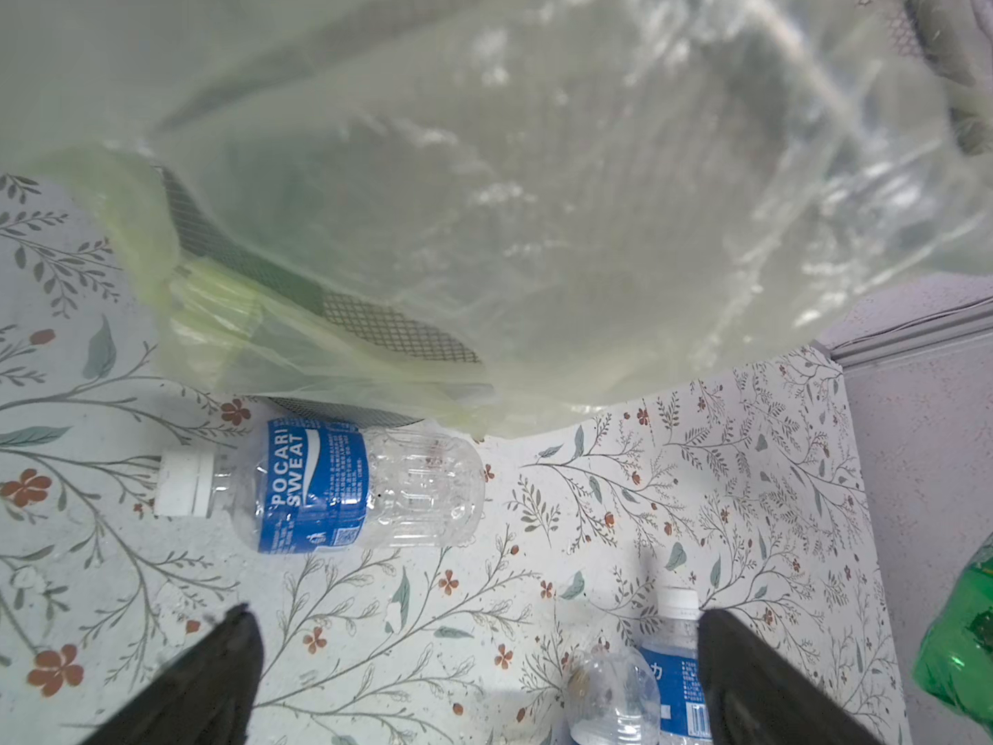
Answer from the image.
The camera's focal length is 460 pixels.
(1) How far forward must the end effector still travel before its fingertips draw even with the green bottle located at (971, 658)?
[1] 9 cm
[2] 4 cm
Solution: [1]
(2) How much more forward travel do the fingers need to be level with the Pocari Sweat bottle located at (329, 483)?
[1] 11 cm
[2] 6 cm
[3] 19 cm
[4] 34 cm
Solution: [1]
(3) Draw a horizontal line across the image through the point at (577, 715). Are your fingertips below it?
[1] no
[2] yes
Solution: [1]
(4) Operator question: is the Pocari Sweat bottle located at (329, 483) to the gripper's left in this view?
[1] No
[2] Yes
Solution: [2]
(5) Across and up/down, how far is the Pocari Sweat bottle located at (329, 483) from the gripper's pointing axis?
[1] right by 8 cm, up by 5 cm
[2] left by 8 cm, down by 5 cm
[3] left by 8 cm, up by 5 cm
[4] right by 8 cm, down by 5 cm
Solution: [2]
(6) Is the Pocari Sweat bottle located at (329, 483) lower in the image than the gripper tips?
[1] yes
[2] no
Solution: [2]
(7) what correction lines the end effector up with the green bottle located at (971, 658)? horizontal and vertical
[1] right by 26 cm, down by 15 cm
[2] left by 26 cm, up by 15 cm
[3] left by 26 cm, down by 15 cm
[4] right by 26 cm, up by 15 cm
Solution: [1]
